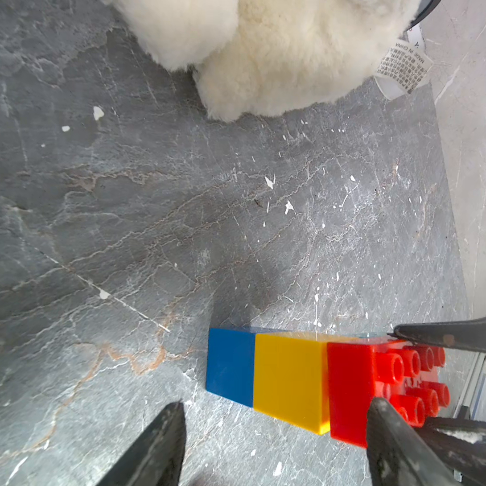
**Up or down, in the image from the gripper's camera, to point the fingers at the sewn tag near (x=403, y=69)? Answer in a sentence.**
That's a move up.

**Would the gripper have to move left or right to meet the sewn tag near (x=403, y=69)? Tell me briefly.**
The sewn tag near (x=403, y=69)? right.

**What's the vertical misalignment between the gripper heading and the plush toy near (x=278, y=54), seen in the wrist cam, in cm? No need to be exact. Tell me briefly.**
Should be 10 cm up.

**tcp to the sewn tag near (x=403, y=69) along the approach axis, how far
Use cm. No need to be exact. Tell me briefly.**
Around 15 cm to go.

**Given the gripper's current pointing direction, how far ahead of the fingertips is the plush toy near (x=278, y=54), in cm? No need to be exact. Tell me briefly.**
The plush toy near (x=278, y=54): 13 cm.

